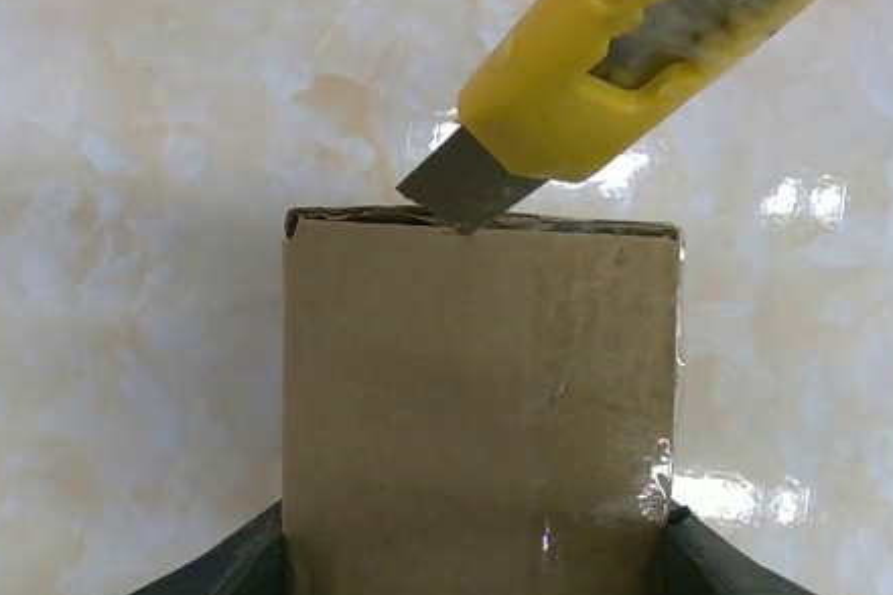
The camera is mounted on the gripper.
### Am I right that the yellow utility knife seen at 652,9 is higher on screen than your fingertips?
Yes

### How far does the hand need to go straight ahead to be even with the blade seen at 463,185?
Approx. 1.1 centimeters

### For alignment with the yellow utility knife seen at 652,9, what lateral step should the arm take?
Right by 1.6 centimeters

